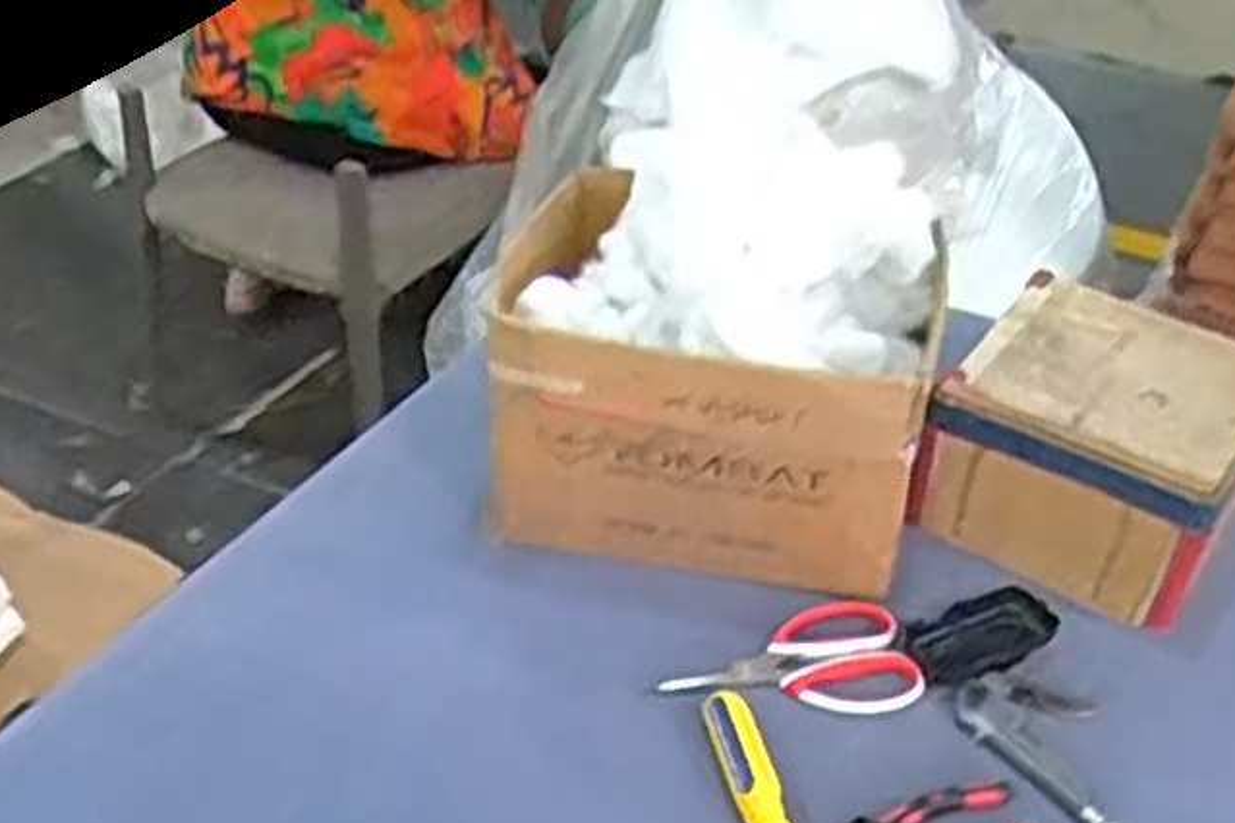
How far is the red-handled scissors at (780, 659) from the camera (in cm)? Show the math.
Opposite edges: (660, 682), (906, 708)
Actual size parallel to the image plane ~ 16.7 cm
Apparent size = sqrt((906 - 660)**2 + (708 - 682)**2) = 247 px
Focal length ~ 1440 px
Depth = focal length * actual size / apparent size = 1440 * 16.7 / 247 = 97.4 cm
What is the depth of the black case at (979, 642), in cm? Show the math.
Opposite edges: (911, 658), (1054, 612)
Actual size parallel to the image plane ~ 10.4 cm
Apparent size = sqrt((1054 - 911)**2 + (658 - 612)**2) = 150 px
Depth = focal length * actual size / apparent size = 1440 * 10.4 / 150 = 99.8 cm
